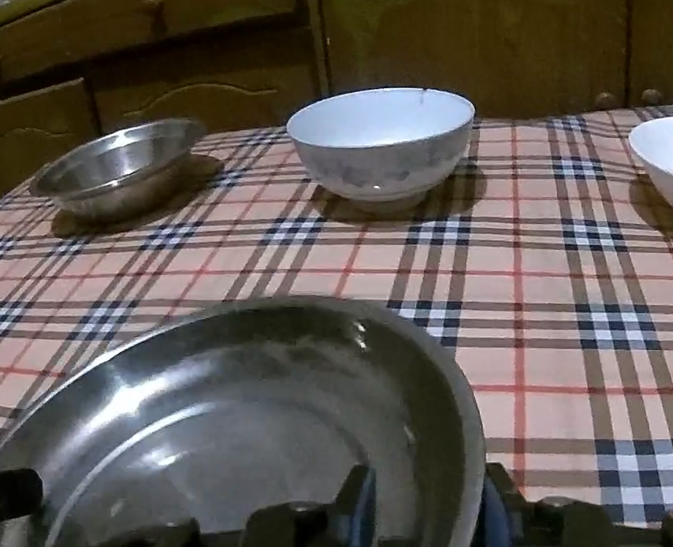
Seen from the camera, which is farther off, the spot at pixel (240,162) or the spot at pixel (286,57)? I think the spot at pixel (286,57).
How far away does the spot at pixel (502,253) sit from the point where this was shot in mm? Estimated at 338 mm.
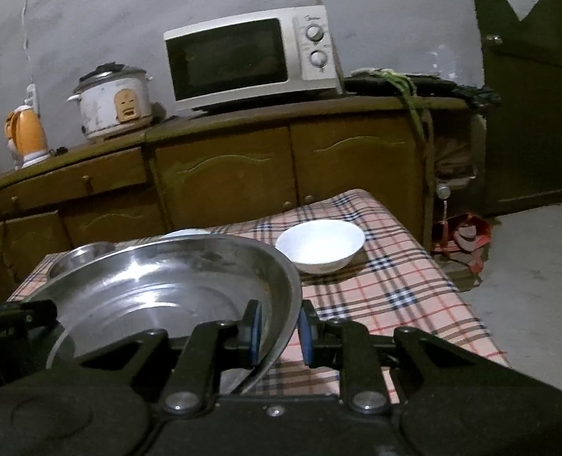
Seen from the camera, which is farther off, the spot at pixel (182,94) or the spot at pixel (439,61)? I think the spot at pixel (439,61).
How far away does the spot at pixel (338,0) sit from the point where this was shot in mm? Estimated at 1025 mm.
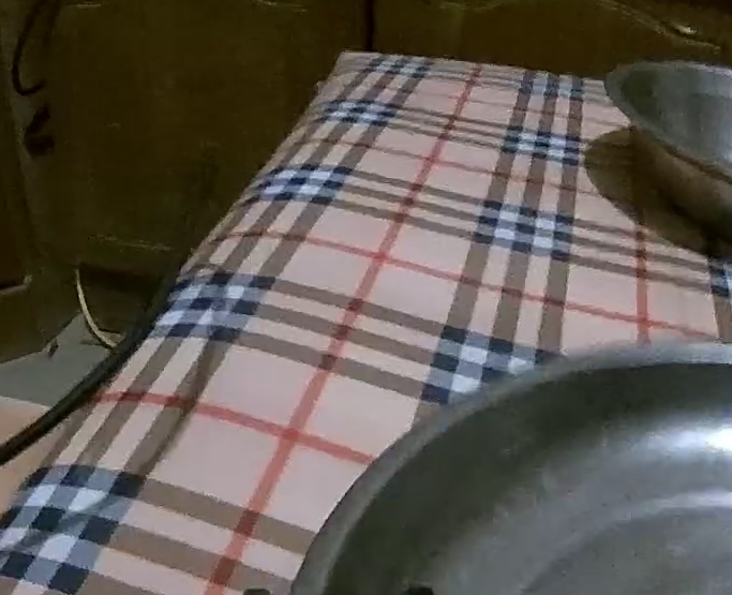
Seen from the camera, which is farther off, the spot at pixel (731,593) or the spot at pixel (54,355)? I think the spot at pixel (54,355).
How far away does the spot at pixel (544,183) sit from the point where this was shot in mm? Estimated at 366 mm.
